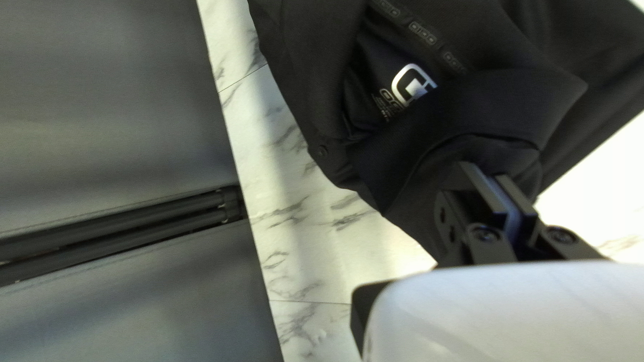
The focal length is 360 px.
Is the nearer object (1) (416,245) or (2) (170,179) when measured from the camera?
(1) (416,245)

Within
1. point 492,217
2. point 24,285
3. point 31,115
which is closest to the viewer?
point 492,217

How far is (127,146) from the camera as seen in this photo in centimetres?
44.2

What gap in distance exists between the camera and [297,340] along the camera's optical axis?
1.658ft

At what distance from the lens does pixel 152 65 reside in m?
0.487

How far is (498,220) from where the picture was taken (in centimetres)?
11.5

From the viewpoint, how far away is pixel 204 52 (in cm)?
52.8

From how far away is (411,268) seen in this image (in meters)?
0.370

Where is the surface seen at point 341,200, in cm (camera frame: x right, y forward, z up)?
(2.0, 41.3, -1.2)

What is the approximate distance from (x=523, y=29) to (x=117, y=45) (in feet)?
1.505

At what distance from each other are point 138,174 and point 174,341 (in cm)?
21.0

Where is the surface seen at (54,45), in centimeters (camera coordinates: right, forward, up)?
(-30.8, 41.5, 16.6)

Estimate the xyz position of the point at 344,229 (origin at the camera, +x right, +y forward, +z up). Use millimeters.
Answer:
(24, 418, -45)

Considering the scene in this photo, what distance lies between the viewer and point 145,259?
1.440ft

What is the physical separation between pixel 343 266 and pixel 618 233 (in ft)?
0.850

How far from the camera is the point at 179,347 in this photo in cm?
44.9

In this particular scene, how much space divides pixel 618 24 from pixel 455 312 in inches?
10.35

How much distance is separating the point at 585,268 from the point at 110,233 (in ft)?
1.466

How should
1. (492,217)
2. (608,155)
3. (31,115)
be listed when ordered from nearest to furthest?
(492,217), (608,155), (31,115)

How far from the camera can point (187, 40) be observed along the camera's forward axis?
526 mm

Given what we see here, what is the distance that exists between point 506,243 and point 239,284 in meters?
0.462

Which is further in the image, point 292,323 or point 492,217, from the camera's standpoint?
point 292,323

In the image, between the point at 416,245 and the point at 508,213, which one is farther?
the point at 416,245
